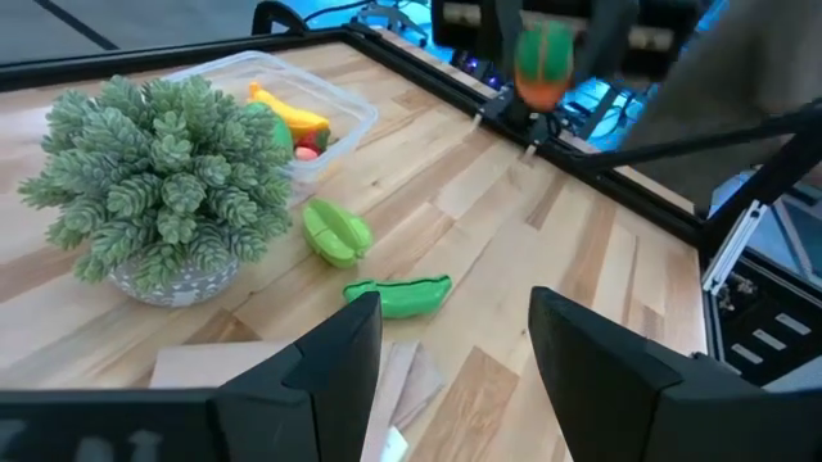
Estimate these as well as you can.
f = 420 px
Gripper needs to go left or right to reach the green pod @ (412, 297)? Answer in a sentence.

Compared with the jaws, the green pod @ (412, 297) is off to the left.

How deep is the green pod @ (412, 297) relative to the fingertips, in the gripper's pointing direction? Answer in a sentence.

The forward offset of the green pod @ (412, 297) from the gripper's fingertips along the approach axis is 21.1 centimetres.

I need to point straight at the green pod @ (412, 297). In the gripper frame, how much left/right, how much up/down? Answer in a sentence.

To center the green pod @ (412, 297) on the tool axis, the gripper moves 1.3 centimetres left and 11.1 centimetres down.

